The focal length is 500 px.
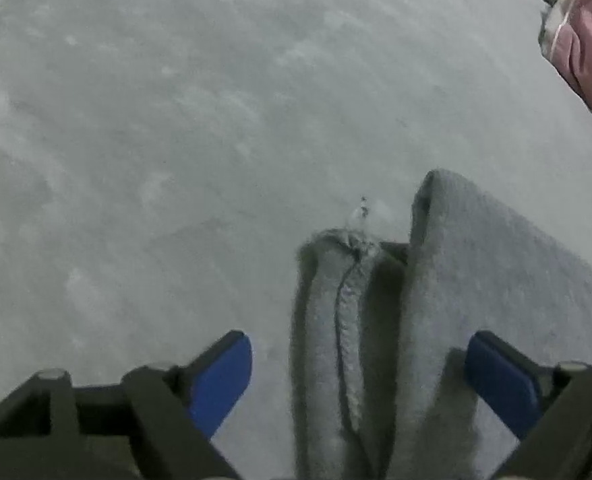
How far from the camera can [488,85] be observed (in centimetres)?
34.1

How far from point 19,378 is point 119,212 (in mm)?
67

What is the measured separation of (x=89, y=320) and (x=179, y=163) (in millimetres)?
71

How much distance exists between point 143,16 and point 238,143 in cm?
8.4

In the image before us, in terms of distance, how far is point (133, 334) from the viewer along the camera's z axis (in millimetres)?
147

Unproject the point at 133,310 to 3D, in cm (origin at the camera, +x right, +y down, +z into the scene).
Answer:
(-5.1, 2.2, 15.1)

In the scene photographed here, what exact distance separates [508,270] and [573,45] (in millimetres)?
406

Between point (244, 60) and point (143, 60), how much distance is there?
5.2 centimetres

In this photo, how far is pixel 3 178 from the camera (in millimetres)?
148

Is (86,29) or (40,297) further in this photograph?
(86,29)

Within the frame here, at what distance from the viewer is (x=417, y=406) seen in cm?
13.7

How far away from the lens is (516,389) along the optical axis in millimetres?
108

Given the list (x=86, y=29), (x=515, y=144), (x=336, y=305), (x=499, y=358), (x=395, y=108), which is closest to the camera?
(x=499, y=358)

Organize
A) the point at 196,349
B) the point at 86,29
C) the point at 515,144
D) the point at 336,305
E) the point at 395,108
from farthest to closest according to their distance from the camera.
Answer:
the point at 515,144 → the point at 395,108 → the point at 86,29 → the point at 336,305 → the point at 196,349

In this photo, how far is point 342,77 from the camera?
0.857 feet

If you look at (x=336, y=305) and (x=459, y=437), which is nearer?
(x=459, y=437)

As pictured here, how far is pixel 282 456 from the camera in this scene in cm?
14.6

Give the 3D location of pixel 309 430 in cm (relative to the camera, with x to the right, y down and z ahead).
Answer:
(0.3, 6.1, 15.3)

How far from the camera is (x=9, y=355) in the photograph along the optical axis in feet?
0.40

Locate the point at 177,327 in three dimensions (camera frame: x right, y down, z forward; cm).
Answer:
(-3.8, 2.8, 15.5)

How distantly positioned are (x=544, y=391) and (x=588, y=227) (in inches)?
10.09

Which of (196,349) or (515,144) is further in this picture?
(515,144)

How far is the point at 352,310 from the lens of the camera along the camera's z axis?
0.17m
